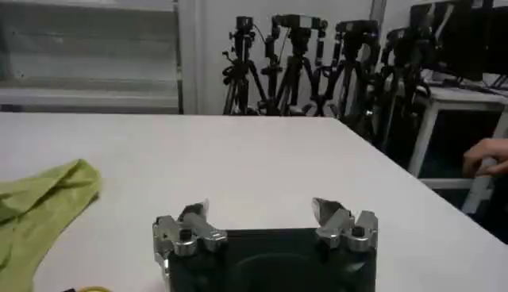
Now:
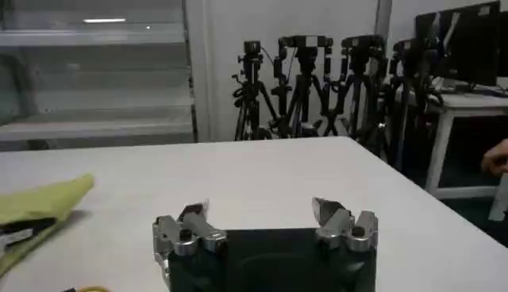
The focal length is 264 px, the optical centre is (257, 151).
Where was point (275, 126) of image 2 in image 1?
[263, 107]
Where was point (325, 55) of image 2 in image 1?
[319, 38]
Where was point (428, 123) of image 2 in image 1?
[414, 114]
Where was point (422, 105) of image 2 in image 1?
[410, 96]
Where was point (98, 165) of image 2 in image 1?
[75, 131]
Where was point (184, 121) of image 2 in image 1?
[170, 96]
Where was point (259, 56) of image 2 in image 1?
[250, 33]
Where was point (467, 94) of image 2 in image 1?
[454, 88]
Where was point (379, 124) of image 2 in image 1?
[367, 112]
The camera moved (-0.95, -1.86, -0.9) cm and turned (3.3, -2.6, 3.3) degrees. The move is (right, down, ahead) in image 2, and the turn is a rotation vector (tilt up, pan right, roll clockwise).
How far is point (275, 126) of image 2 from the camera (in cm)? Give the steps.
Same point in image 1: (263, 107)
Lens distortion: small
With the camera's turn undone = (263, 107) rotated by (-3.3, 2.6, -3.3) degrees = (273, 122)
Shift in y = 122 − 126 = -4 px, too small to triangulate
Estimated depth ≈ 126.6 cm
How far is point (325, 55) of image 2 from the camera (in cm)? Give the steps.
Same point in image 1: (319, 38)
Lens distortion: small
With the camera's turn undone = (319, 38) rotated by (-3.3, 2.6, -3.3) degrees = (324, 51)
Shift in y = 51 − 55 = -4 px, too small to triangulate
Estimated depth ≈ 131.4 cm
